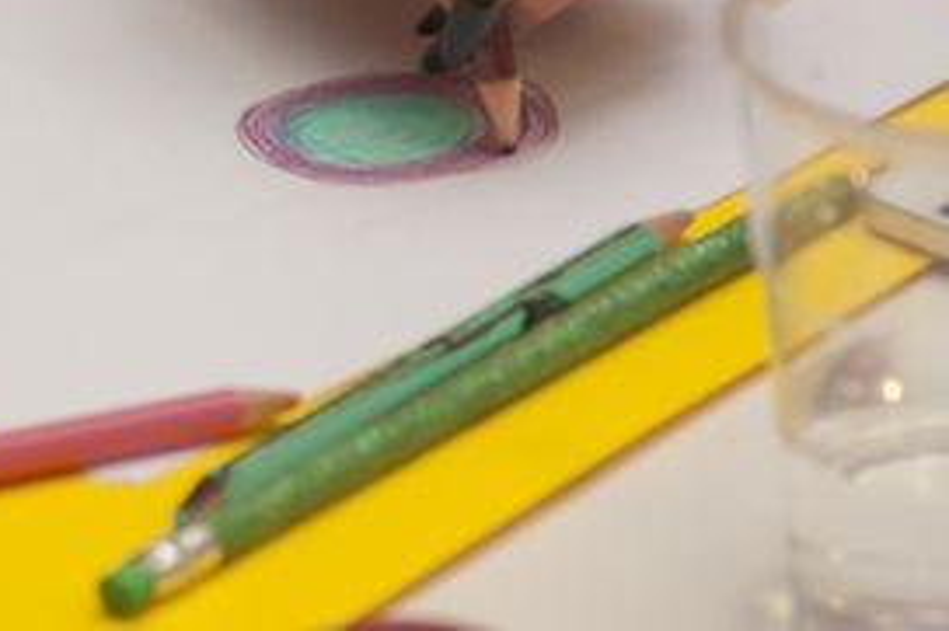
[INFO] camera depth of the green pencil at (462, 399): 940 millimetres
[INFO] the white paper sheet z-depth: 1044 millimetres
